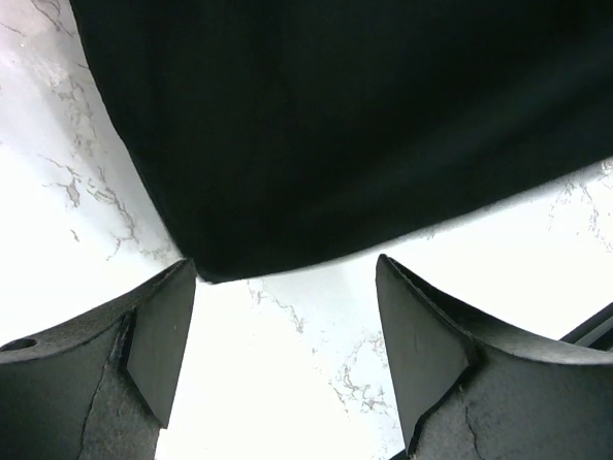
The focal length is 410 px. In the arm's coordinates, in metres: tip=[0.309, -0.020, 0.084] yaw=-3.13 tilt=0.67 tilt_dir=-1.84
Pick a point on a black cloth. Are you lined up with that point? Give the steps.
Black cloth: at (309, 117)
Where the gripper would land if lowered straight down: (258, 221)
Offset right in the image ~ 0.027 m
Offset up in the image ~ 0.055 m
Image right, in the arm's axes = (cos(yaw), sin(yaw)) = (cos(-3.13), sin(-3.13)) = (-1.000, -0.012)
Image up, in the arm's axes = (-sin(yaw), cos(yaw)) = (0.012, -1.000)
Move = offset right * image right + offset up * image up = 0.027 * (-1.000, -0.012) + 0.055 * (0.012, -1.000) = (-0.026, -0.055) m
Goal = tip + move = (0.309, -0.020) + (-0.026, -0.055) = (0.283, -0.075) m
Distance to move = sqrt((-0.026)**2 + (-0.055)**2) = 0.061 m
Lined up (within 0.02 m)? 0.061 >= 0.02, so no
